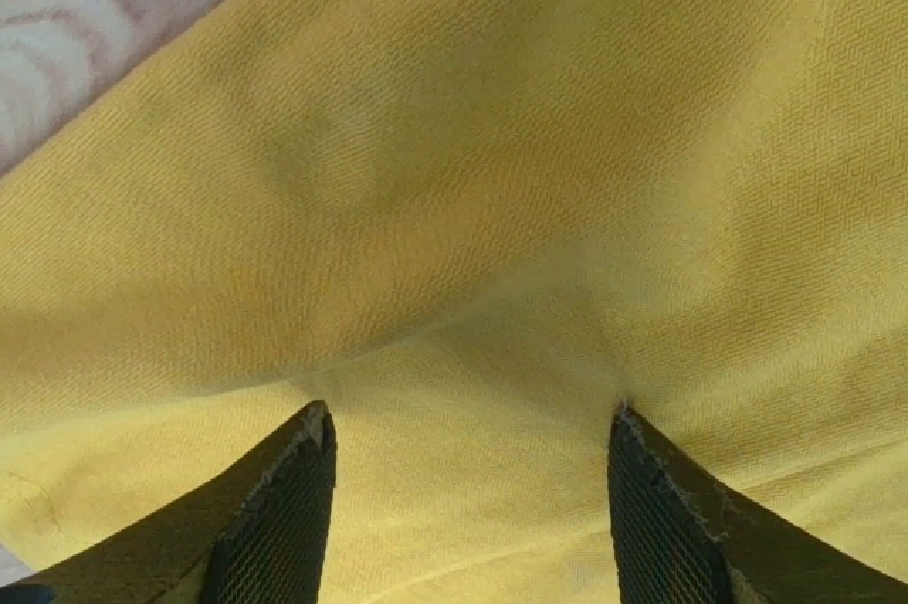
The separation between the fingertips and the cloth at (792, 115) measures 7.0 cm.
